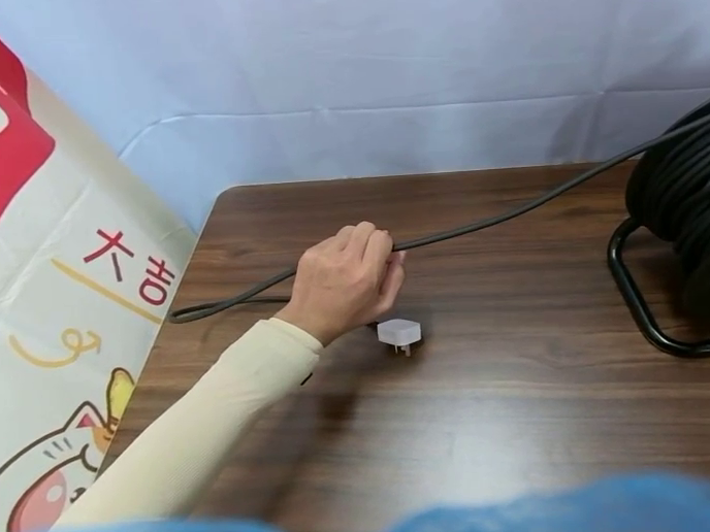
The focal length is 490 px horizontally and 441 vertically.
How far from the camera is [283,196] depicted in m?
0.839

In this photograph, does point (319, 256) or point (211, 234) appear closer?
point (319, 256)

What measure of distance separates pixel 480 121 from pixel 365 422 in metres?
0.456

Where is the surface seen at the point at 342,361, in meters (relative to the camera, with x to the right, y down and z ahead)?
(-0.014, 0.131, 0.617)

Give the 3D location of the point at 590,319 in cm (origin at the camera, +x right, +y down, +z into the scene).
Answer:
(28.1, 7.1, 55.5)

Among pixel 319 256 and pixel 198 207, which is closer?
pixel 319 256

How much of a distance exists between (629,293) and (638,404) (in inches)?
5.76

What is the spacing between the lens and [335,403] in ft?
1.930

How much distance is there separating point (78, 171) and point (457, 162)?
19.50 inches

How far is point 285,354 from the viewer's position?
0.451 metres

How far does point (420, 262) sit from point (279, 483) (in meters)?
0.335

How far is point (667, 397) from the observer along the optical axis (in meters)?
0.471

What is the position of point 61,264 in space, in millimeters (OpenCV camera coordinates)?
(-331, -2, 628)

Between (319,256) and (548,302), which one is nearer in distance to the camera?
(319,256)

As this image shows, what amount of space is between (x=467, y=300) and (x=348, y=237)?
224mm

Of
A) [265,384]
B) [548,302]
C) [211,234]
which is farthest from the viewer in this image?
[211,234]

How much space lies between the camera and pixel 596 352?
0.529 meters

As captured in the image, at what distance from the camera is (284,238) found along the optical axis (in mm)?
797

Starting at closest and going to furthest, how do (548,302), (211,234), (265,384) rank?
(265,384)
(548,302)
(211,234)

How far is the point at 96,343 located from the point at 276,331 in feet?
1.003

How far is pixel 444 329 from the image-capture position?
0.604 meters

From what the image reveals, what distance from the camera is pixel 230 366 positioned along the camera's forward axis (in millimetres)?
446

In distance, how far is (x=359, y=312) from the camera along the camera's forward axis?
469 millimetres
